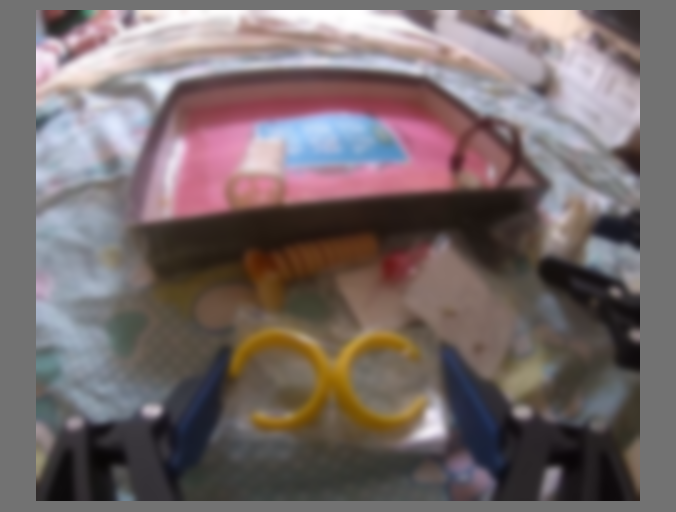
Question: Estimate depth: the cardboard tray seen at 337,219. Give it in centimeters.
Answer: The distance from the camera to the cardboard tray seen at 337,219 is 14.9 cm.

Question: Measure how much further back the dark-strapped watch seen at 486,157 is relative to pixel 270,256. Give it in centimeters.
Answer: The depth offset of the dark-strapped watch seen at 486,157 relative to pixel 270,256 is 12.2 cm.

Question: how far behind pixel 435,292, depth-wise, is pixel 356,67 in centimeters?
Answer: With pixel 435,292 set to zero depth, pixel 356,67 sits at 29.1 cm.

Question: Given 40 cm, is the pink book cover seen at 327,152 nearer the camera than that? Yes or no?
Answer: Yes

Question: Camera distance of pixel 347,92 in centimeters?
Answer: The distance between the lens and pixel 347,92 is 31.4 cm.

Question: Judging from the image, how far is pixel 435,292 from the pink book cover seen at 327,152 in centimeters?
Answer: Between pixel 435,292 and the pink book cover seen at 327,152, the distance is 14.7 cm.

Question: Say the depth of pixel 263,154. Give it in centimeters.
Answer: Pixel 263,154 lies at roughly 15.6 cm from the camera.

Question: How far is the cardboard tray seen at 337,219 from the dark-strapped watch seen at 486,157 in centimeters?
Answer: The dark-strapped watch seen at 486,157 lies at a distance from the cardboard tray seen at 337,219 of about 20.9 cm.

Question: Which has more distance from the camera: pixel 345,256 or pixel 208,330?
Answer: Of pixel 208,330 and pixel 345,256, the one farther from the camera is pixel 345,256.

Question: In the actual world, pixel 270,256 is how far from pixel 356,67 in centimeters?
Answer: Pixel 356,67 lies at a distance from pixel 270,256 of about 42.4 cm.

